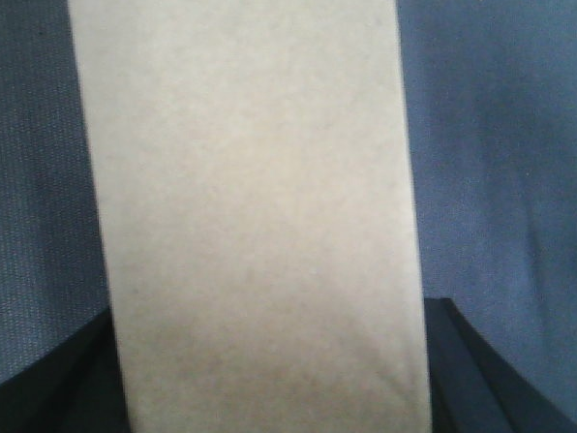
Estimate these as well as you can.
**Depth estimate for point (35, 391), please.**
6.9 cm

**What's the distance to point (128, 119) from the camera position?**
7.4 cm

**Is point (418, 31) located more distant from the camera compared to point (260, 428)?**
yes

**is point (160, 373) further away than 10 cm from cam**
no

